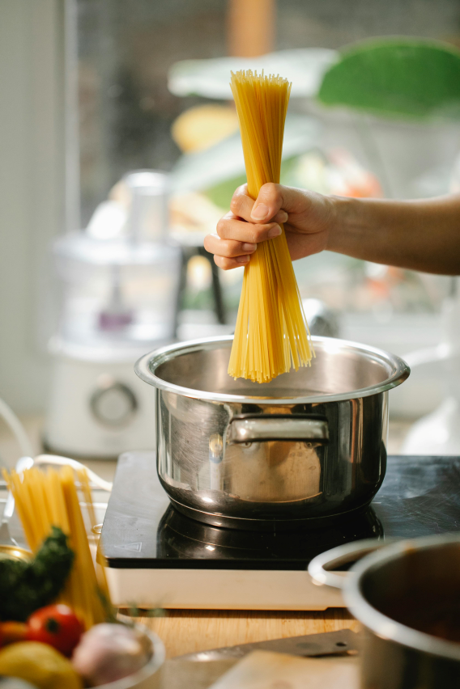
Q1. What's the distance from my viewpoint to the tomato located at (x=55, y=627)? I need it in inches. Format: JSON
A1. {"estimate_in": 26.6}

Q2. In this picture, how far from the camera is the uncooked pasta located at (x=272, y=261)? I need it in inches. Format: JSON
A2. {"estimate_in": 37.2}

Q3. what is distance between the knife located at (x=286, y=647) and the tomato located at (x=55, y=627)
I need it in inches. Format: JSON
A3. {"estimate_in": 6.6}

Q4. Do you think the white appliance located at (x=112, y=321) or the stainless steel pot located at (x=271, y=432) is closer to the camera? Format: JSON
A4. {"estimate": "stainless steel pot"}

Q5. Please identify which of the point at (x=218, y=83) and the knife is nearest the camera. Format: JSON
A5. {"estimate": "knife"}

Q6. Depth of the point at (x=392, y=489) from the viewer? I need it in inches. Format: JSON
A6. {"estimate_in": 37.4}

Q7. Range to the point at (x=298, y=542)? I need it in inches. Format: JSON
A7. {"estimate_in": 33.3}

